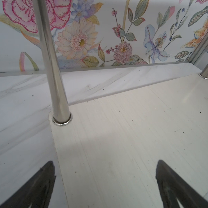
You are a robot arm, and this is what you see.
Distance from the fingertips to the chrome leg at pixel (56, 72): 10.4 centimeters.
